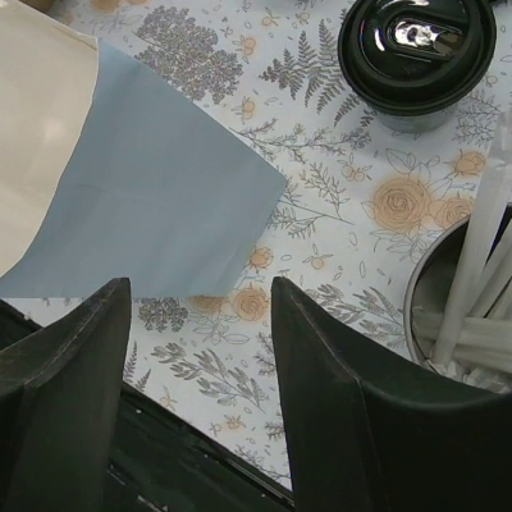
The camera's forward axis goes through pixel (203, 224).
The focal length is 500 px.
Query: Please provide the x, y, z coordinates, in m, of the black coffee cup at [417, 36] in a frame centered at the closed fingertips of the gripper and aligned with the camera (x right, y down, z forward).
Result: (0.126, -0.129, 0.143)
